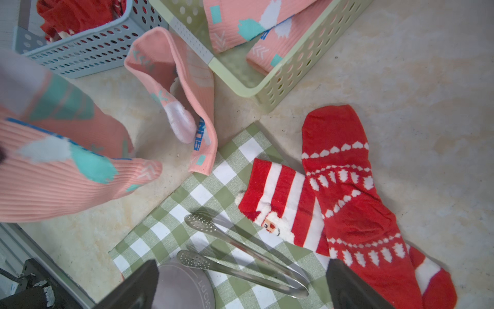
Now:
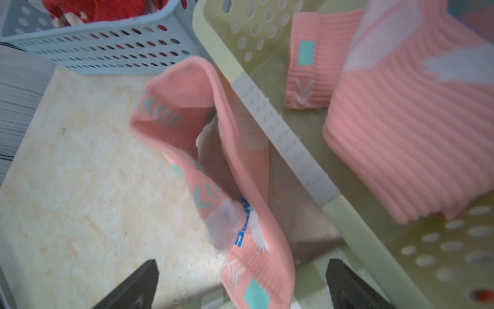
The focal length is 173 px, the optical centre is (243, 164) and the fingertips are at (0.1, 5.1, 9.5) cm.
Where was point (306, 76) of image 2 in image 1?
[219, 29]
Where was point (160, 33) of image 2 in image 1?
[125, 31]
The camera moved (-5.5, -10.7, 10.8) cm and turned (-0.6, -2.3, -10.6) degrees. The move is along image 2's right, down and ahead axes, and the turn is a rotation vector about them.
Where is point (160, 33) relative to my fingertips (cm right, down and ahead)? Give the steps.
In image 1: (125, 31)
Lens distortion: small, but non-square pixels can throw off triangulation
Depth ~ 15.0 cm
Right of the camera ~ -7.2 cm
Down from the camera ~ -10.5 cm
Offset = (right, down, depth) - fingertips = (-7.2, -10.5, 15.0) - (0.1, 5.1, 9.5) = (-7.3, -15.6, 5.5) cm
Is that point where the fingertips would close? no
